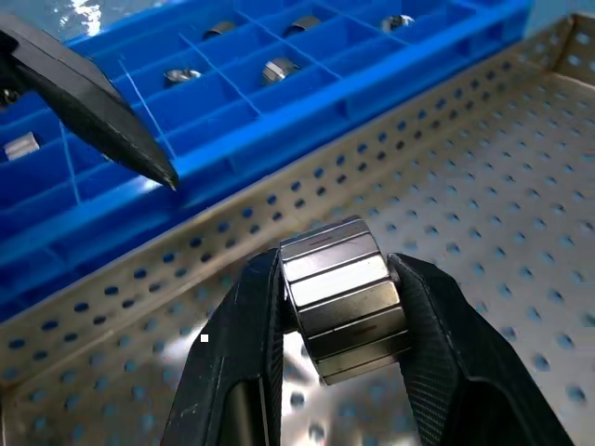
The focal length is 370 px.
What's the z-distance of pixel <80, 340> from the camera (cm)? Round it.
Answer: 19 cm
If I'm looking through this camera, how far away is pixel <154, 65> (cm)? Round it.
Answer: 29 cm
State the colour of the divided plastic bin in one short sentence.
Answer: The divided plastic bin is blue.
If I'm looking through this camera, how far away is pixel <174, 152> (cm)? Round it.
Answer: 23 cm
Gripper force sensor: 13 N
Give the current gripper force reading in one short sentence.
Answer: The gripper force reading is 13 N.
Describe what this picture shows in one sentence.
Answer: A black two-fingered gripper holds a shiny faceted metal part over a perforated metal tray, with a divided plastic bin holding more small metal parts behind it.
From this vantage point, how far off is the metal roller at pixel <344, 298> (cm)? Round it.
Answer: 8 cm
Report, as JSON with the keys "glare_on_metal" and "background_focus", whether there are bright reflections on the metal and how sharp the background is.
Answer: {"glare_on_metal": true, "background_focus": "slightly blurry"}
